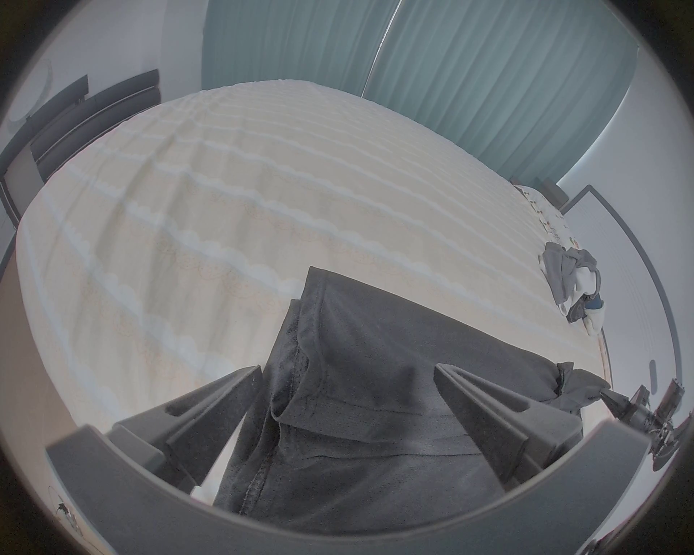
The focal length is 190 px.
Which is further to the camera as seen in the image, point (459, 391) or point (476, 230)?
point (476, 230)

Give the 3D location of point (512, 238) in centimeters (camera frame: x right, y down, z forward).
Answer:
(41.8, -9.9, 36.9)

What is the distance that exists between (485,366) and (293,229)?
233 millimetres

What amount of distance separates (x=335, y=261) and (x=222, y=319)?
0.104 metres

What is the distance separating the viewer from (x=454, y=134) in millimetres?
1035

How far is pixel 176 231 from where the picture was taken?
13.0 cm

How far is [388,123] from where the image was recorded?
551 millimetres

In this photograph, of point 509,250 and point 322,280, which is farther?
point 509,250

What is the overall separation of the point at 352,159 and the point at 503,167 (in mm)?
1597

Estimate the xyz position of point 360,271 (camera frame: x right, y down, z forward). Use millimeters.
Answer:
(14, -5, 172)

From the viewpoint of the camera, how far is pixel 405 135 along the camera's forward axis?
0.521 meters

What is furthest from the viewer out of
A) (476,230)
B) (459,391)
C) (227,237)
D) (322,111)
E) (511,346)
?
(322,111)

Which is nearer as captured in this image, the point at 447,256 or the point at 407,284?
the point at 407,284

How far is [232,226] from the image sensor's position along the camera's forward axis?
15.3 cm

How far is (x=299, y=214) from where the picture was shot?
0.185 m

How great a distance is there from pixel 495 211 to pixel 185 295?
2.115 ft

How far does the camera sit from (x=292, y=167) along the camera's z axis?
0.225 metres

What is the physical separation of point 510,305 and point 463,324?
13.3cm

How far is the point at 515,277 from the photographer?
0.273m

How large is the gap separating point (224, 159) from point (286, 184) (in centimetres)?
10.0

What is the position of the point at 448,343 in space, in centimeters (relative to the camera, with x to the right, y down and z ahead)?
(9.5, 6.1, 15.5)

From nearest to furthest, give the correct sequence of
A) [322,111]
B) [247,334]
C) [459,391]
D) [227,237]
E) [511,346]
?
[459,391], [247,334], [227,237], [511,346], [322,111]

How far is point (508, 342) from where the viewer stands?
0.187 meters
